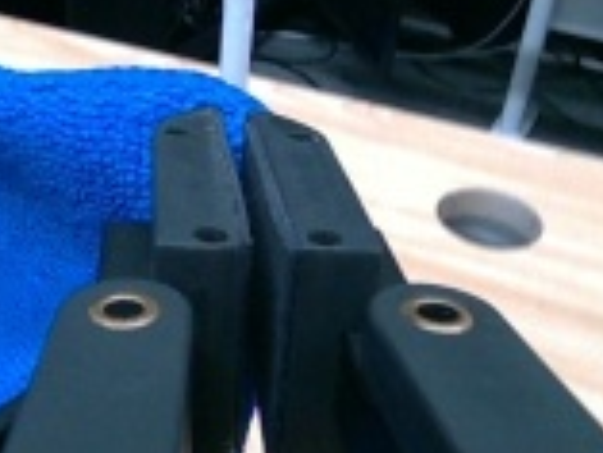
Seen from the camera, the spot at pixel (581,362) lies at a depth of 35.7 centimetres.
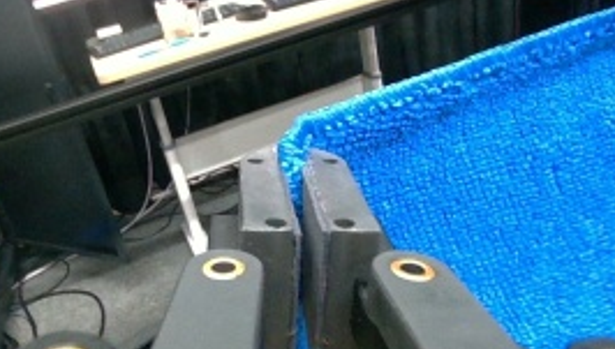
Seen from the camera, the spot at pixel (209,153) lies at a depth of 160.7 centimetres.
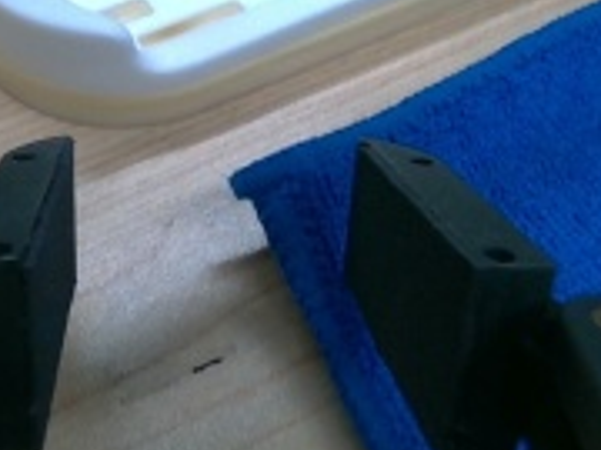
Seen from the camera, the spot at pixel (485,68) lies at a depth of 14.9 centimetres.
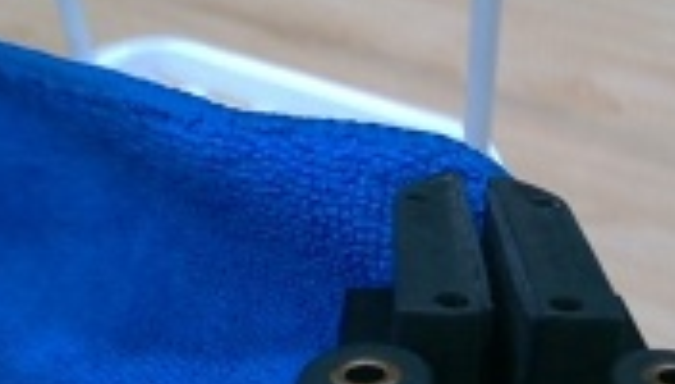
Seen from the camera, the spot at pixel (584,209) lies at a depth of 27.1 centimetres.
